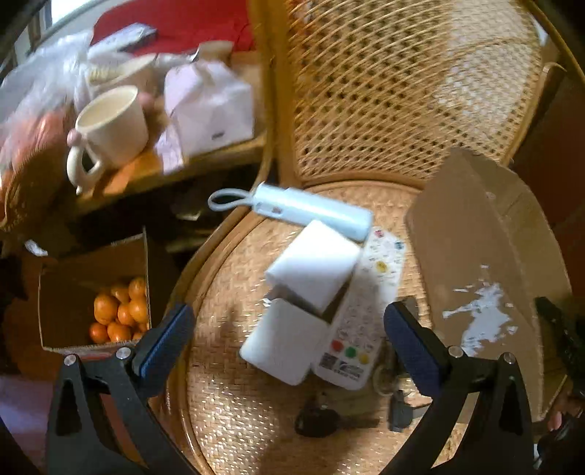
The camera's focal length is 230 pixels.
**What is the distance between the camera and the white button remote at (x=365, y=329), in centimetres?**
15.4 centimetres

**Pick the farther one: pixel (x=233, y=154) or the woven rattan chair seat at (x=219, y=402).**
pixel (x=233, y=154)

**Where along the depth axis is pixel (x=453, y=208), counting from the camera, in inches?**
6.4 inches

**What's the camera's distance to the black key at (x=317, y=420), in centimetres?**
12.5 centimetres

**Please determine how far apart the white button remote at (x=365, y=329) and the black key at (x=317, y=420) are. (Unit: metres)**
0.080 metres

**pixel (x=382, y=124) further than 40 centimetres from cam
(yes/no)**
no

